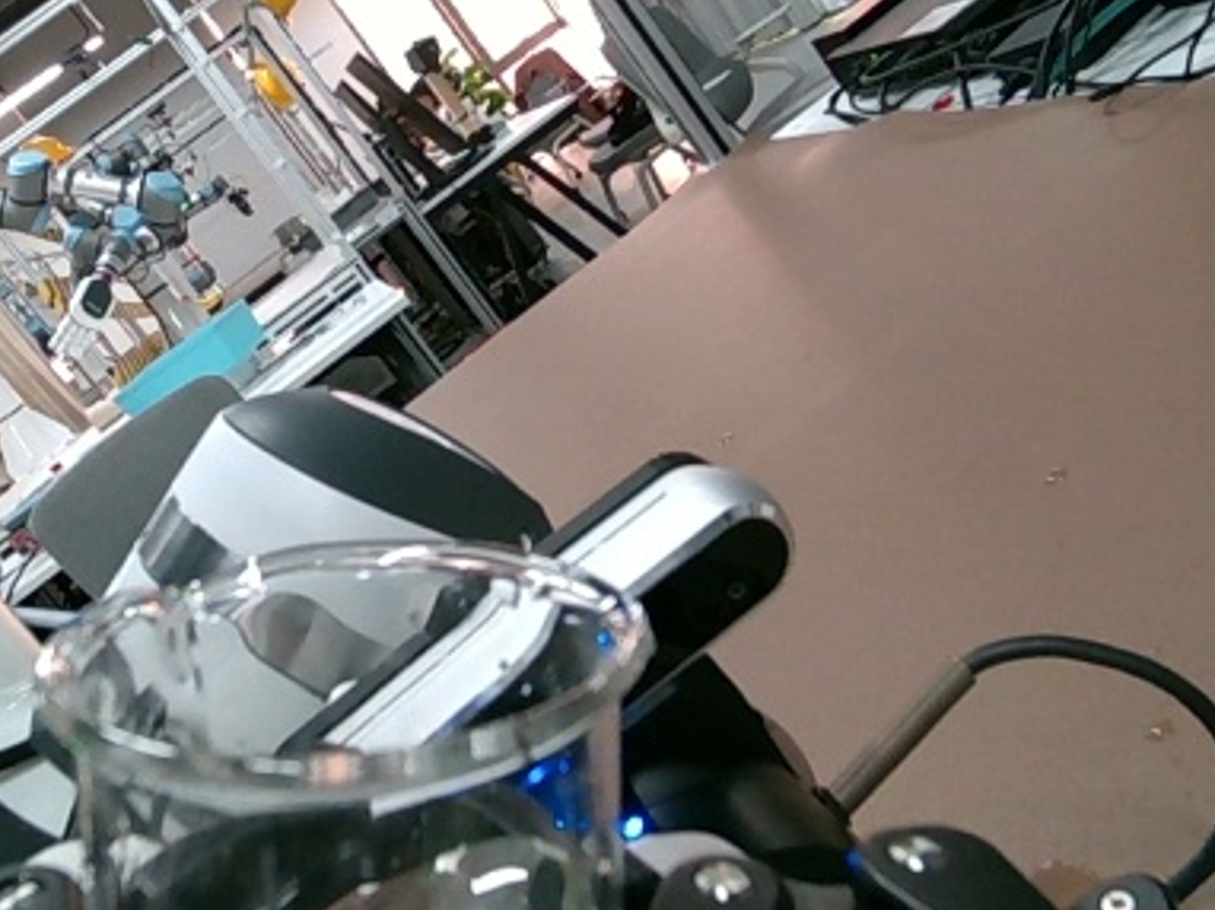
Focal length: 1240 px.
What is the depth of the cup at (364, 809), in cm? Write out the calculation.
Real span ≈ 4.7 cm
Edges: (81, 809), (618, 809)
Span in pixels = 618 − 81 = 537 px
Distance from the camera = focal length × real span / span in pixels = 1240 × 4.7 / 537 = 10.9 cm
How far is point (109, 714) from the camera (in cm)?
11.4
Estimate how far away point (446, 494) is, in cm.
31.4
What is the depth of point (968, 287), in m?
0.692
